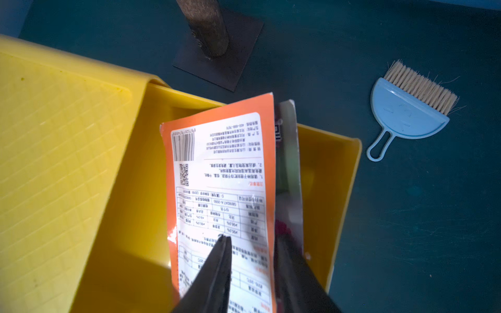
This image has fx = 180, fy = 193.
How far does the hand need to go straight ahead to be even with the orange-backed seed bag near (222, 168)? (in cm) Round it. Approx. 4 centimetres.
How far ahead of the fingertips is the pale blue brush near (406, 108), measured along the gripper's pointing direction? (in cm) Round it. Approximately 23 centimetres.
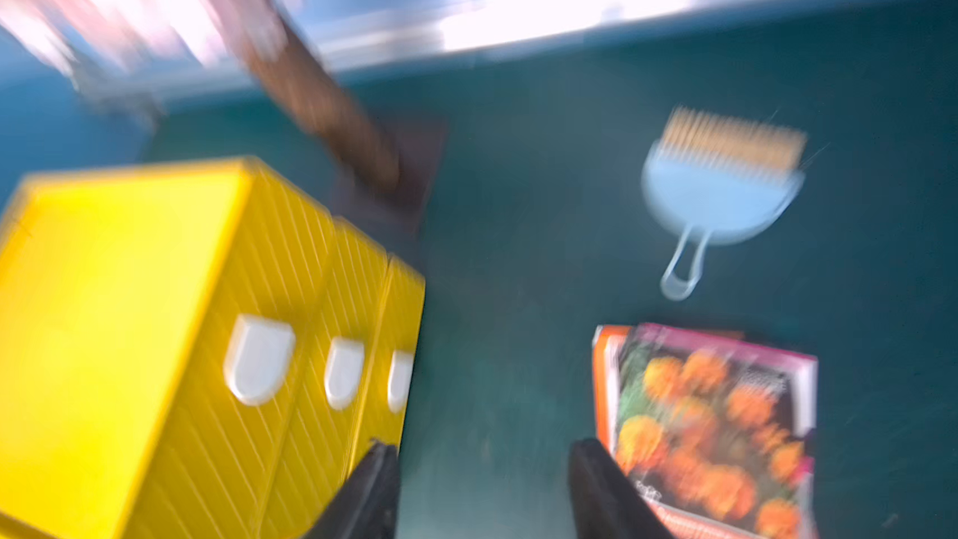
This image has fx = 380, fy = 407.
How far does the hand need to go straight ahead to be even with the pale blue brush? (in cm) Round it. Approx. 27 centimetres.
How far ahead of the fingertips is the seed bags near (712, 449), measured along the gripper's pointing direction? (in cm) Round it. Approximately 12 centimetres.
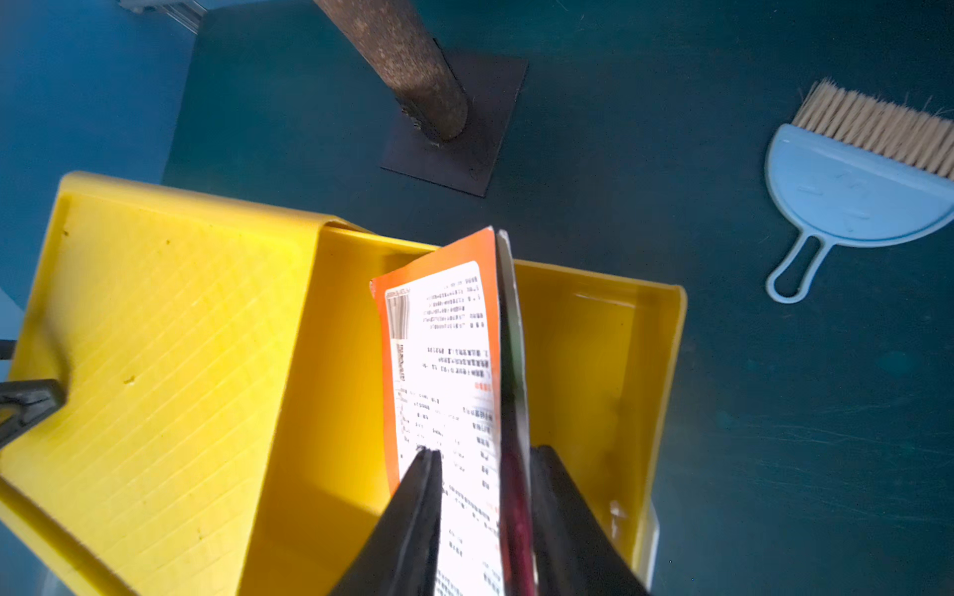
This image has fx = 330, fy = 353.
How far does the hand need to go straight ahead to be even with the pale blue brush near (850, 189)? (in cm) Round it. Approx. 20 centimetres.
